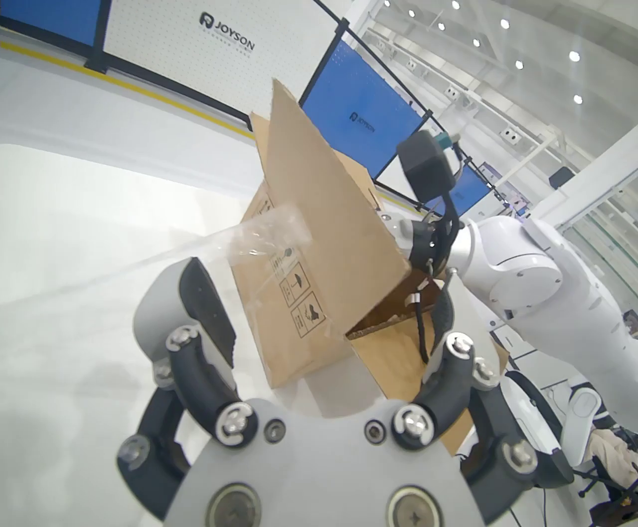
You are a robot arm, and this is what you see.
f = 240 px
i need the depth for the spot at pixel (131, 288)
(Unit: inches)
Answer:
Approximately 11.3in.
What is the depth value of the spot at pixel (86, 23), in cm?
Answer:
About 129.5cm from the camera.
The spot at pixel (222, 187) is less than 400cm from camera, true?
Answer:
yes
